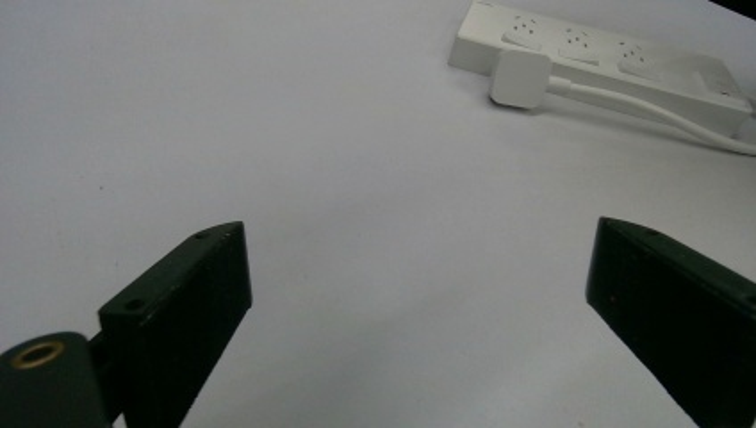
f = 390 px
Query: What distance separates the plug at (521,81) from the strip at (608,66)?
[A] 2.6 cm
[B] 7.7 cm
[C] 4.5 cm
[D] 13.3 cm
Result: B
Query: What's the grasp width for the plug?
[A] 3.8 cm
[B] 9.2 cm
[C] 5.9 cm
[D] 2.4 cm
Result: A
